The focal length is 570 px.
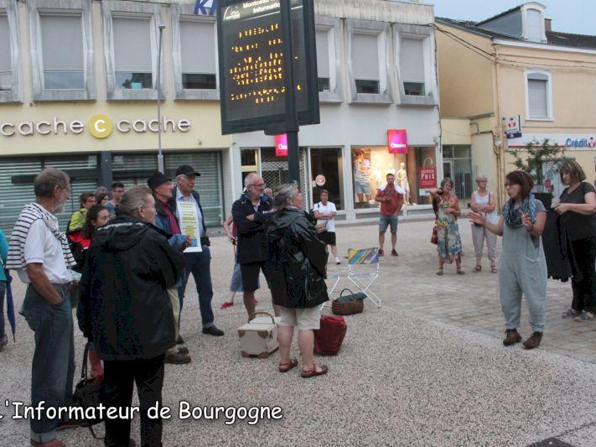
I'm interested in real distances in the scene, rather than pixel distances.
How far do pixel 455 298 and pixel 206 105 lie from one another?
569 inches

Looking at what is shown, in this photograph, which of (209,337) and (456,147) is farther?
(456,147)

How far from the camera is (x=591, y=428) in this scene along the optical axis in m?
3.74

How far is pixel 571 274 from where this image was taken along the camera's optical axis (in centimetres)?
628

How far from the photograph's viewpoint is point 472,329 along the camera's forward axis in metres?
6.28

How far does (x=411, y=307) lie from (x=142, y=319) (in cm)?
498

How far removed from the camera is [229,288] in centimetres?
978

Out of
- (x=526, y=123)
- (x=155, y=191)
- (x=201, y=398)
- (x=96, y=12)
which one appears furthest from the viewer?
(x=526, y=123)

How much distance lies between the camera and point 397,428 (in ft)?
12.6

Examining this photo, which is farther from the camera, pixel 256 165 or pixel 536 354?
pixel 256 165

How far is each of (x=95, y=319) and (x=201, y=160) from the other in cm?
1807

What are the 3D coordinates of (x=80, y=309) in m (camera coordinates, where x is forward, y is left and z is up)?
(3.44, 1.31, -0.52)

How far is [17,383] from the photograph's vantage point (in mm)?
5108

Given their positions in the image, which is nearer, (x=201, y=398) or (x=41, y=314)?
(x=41, y=314)

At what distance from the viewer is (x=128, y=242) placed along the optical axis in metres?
3.26

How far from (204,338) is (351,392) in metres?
2.36

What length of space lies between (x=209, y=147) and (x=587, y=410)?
58.1 ft

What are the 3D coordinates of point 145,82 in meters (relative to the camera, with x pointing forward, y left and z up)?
(19.64, 5.24, 4.84)

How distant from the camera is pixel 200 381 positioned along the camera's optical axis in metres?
4.95

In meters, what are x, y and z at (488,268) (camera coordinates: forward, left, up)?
(10.55, -3.51, -0.83)

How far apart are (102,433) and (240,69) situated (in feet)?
12.8

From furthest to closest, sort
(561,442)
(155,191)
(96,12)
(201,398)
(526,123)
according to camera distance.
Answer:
(526,123) → (96,12) → (155,191) → (201,398) → (561,442)

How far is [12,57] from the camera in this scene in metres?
18.0
